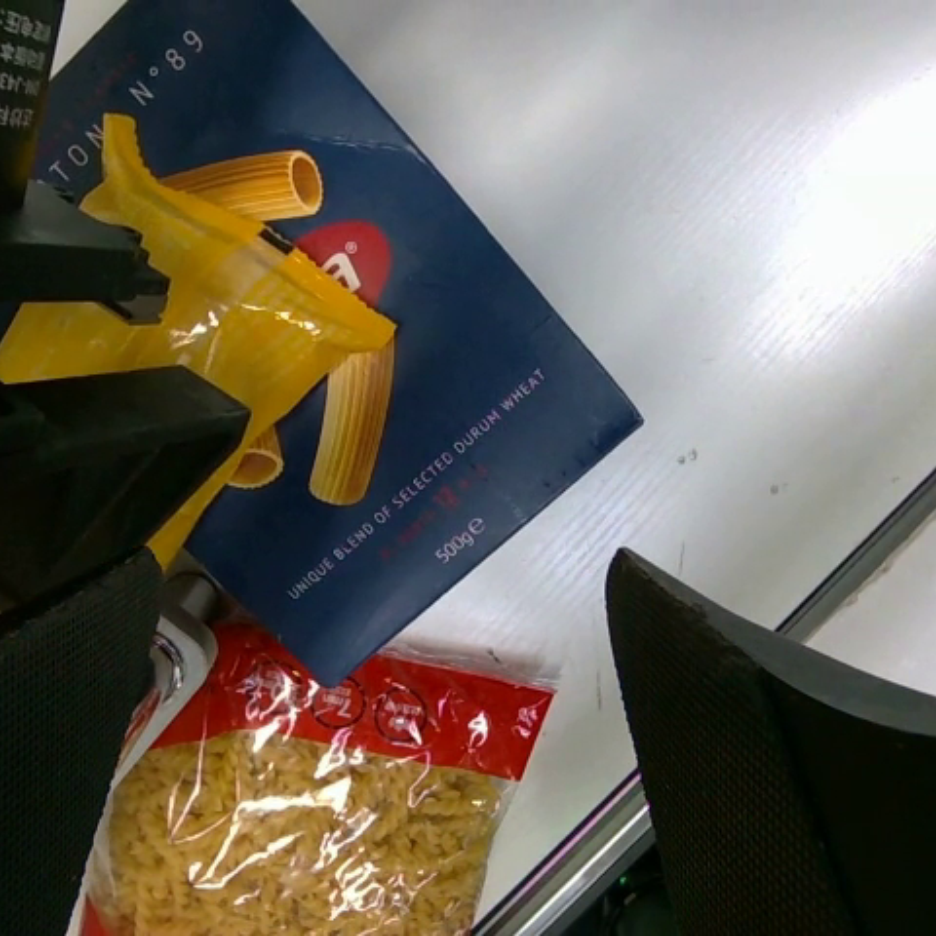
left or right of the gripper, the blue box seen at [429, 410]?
right
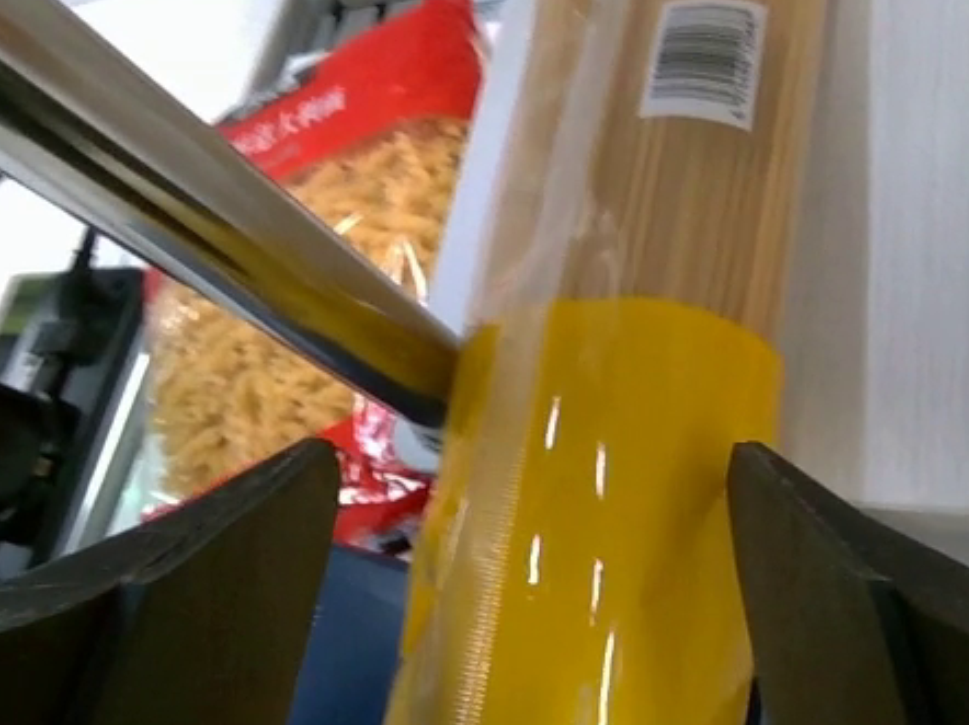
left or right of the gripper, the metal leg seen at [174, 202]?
left
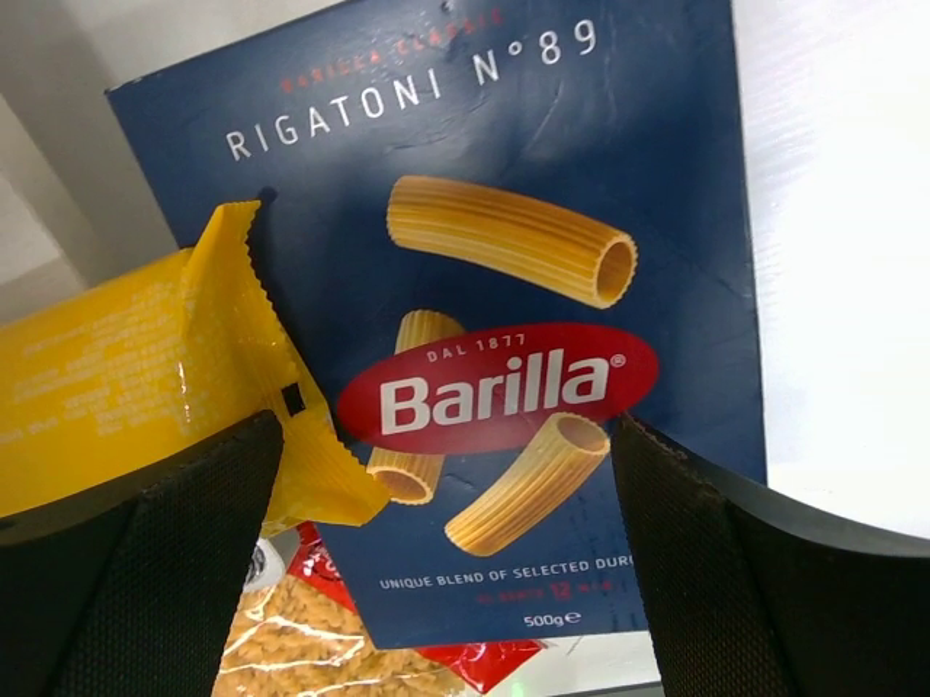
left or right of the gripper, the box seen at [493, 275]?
right
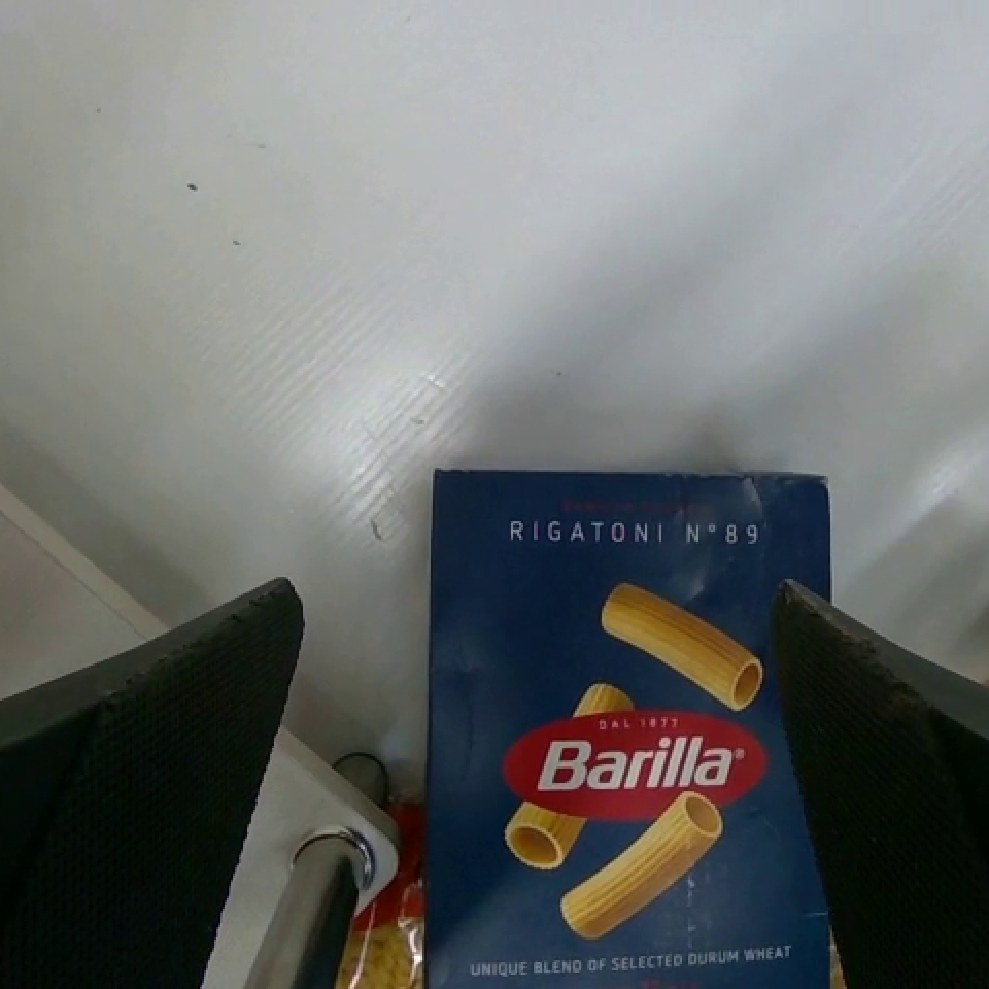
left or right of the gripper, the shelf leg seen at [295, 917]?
left
